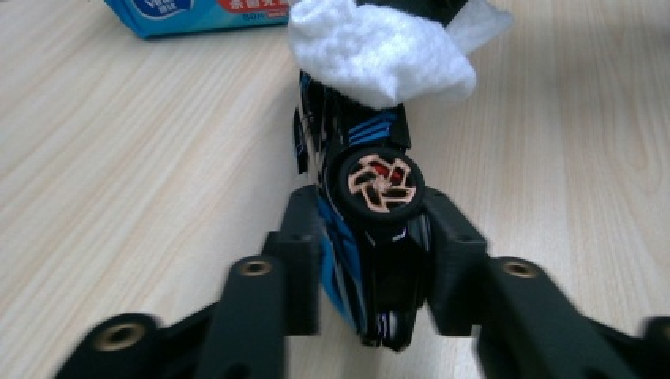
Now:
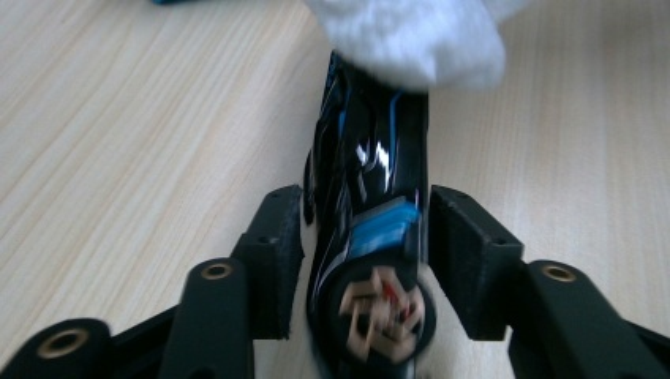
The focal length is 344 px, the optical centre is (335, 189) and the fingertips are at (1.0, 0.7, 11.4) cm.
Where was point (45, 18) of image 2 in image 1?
[27, 46]
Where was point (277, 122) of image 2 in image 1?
[251, 153]
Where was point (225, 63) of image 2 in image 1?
[204, 96]
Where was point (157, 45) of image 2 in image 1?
[138, 76]
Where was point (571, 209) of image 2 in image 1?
[535, 243]
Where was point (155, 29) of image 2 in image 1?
[138, 61]
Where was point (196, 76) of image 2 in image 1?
[174, 107]
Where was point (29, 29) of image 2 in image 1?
[9, 55]
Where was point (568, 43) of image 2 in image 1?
[528, 89]
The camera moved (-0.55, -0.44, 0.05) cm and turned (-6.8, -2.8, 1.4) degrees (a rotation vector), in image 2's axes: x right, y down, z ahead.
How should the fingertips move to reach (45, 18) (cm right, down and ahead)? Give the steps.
Match in image 1: (27, 46)
Lens distortion: small
Corrected for the turn = (27, 46) rotated by (6.8, 2.8, -1.4) degrees = (36, 11)
Parallax in x = 36 - 45 = -9 px, too small to triangulate
Depth by eye ≈ 22.3 cm
Right of the camera ≈ -19.0 cm
Down from the camera ≈ -11.2 cm
From the fingertips = (right, down, depth) - fingertips = (-19.0, -11.2, 22.3) - (1.0, 0.7, 11.4) = (-20.0, -11.9, 10.9) cm
Between the fingers? no
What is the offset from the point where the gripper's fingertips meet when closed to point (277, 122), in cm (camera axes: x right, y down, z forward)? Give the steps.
Match in image 1: (251, 153)
Lens distortion: small
Corrected for the turn = (251, 153) rotated by (6.8, 2.8, -1.4) degrees = (266, 114)
Parallax in x = 266 - 277 = -11 px
Pixels from centre = 266 - 335 = -69 px
Depth = (focal length × move right - pixels from centre × move ahead) / parallax = (344 × (-0.55) - (-69) × 0.05) / (-11) = (-189.2 - (-3.45)) / (-11) = -185.75 / (-11) = 16.9 cm
Right of the camera = (x - centre x) × depth / focal length = (277 - 335) × 16.9 / 344 = -2.8 cm
Down from the camera = (y - centre y) × depth / focal length = (122 - 189) × 16.9 / 344 = -3.3 cm
From the fingertips = (right, down, depth) - fingertips = (-2.8, -3.3, 16.9) - (1.0, 0.7, 11.4) = (-3.8, -4.0, 5.5) cm
Between the fingers? no
